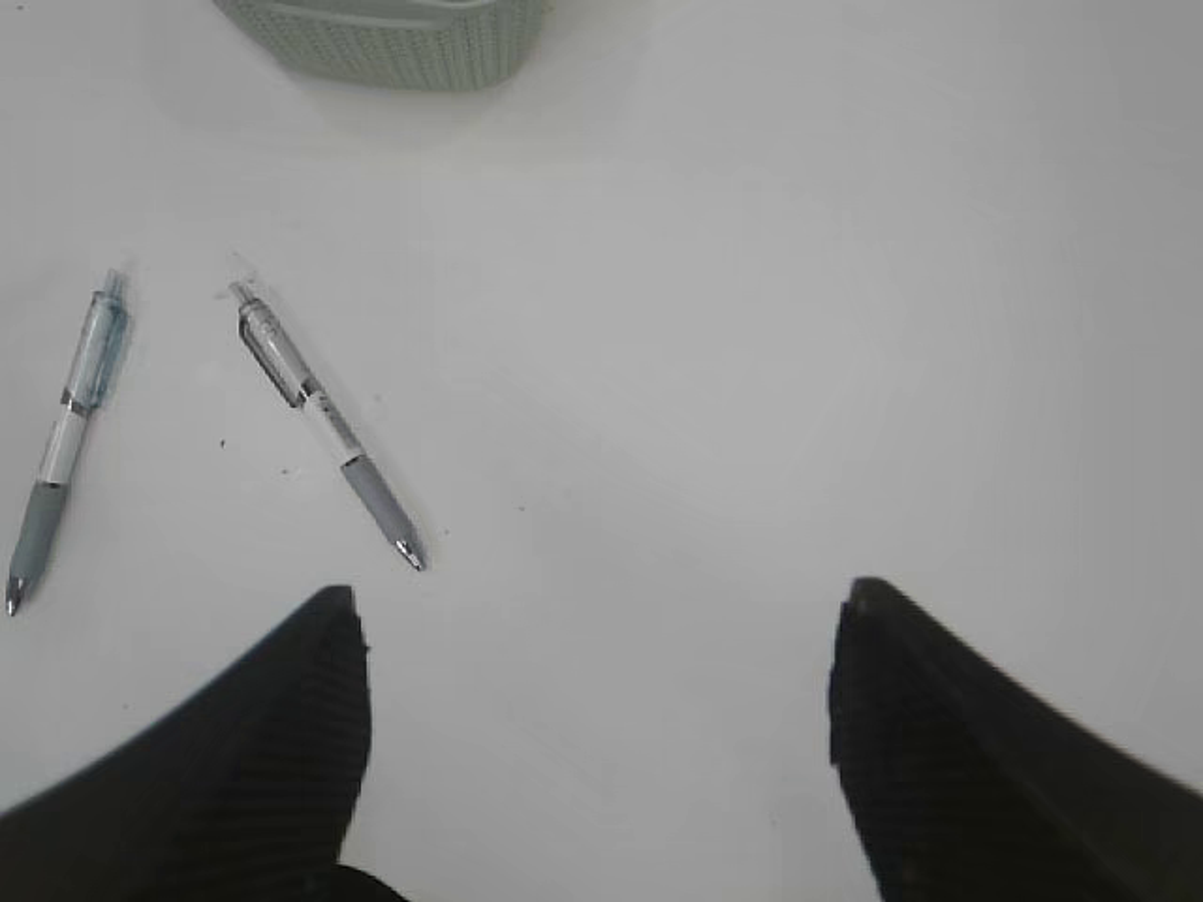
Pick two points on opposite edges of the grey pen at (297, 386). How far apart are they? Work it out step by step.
Actual size ≈ 15.0 cm
Edges: (231, 286), (420, 569)
Size in the image = √((420 − 231)² + (569 − 286)²) = 340 px
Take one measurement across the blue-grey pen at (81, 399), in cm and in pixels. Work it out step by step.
Actual size ≈ 14.9 cm
Edges: (14, 614), (121, 275)
Size in the image = √((121 − 14)² + (614 − 275)²) = 355 px
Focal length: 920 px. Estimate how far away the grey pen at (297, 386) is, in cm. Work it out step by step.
Distance = focal length × actual size ÷ size in the image = 920 × 15.0 ÷ 340 = 40.6 cm
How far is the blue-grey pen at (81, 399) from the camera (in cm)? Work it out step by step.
Distance = focal length × actual size ÷ size in the image = 920 × 14.9 ÷ 355 = 38.6 cm
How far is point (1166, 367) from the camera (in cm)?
42.3
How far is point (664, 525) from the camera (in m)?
0.404
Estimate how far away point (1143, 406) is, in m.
0.420
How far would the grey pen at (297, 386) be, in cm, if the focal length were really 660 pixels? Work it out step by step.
Distance = focal length × actual size ÷ size in the image = 660 × 15.0 ÷ 340 = 29.1 cm
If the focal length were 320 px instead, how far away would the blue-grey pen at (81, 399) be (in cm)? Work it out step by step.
Distance = focal length × actual size ÷ size in the image = 320 × 14.9 ÷ 355 = 13.4 cm
